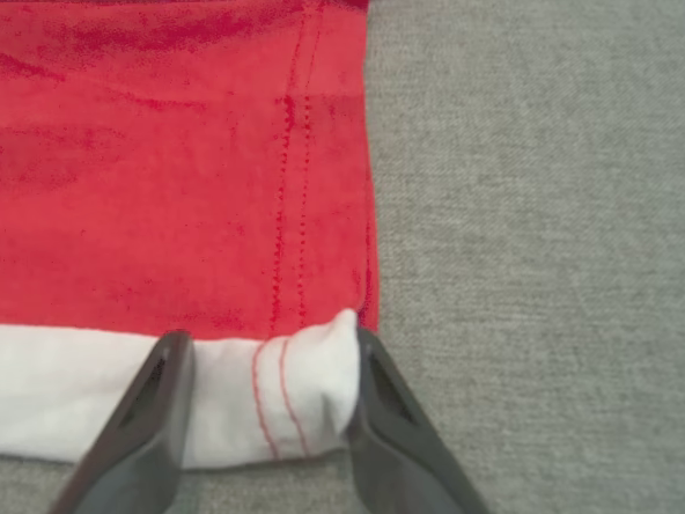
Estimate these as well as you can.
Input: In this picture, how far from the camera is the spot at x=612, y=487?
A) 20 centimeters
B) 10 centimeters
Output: B
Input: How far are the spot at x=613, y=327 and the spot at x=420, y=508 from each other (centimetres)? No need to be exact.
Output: 7 centimeters.
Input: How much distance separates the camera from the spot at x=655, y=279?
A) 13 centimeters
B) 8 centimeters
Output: A
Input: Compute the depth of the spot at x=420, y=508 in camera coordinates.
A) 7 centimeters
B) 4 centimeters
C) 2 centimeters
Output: A
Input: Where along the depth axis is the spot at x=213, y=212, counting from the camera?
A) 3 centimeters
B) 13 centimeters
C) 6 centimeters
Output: B
